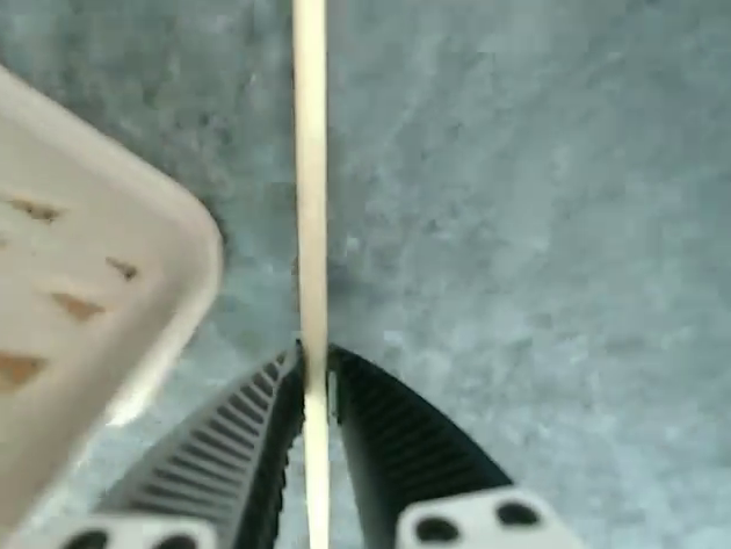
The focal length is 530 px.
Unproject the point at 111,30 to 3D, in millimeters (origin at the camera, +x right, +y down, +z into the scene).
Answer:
(-46, -44, 95)

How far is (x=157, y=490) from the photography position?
0.08 meters

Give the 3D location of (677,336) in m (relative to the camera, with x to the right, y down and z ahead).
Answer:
(0.071, 0.014, 0.123)

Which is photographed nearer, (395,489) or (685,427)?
(395,489)

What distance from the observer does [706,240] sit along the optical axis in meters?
0.11

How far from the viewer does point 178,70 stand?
0.10 m

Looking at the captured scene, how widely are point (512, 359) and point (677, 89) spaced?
0.07 m

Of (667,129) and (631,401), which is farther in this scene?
(631,401)

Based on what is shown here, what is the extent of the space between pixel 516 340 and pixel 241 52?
0.09 metres

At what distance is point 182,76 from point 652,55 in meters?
0.09

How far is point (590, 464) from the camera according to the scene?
141 mm

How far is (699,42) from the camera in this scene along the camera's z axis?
0.312ft

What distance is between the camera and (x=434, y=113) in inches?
3.97

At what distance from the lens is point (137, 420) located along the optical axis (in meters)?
0.14

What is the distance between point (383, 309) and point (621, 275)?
0.171 ft

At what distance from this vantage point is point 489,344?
0.12 meters

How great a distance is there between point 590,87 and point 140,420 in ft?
0.42

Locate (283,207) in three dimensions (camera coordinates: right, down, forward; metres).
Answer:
(-0.017, -0.014, 0.111)

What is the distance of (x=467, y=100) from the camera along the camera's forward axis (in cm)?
10.0

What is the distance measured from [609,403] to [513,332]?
3.3cm
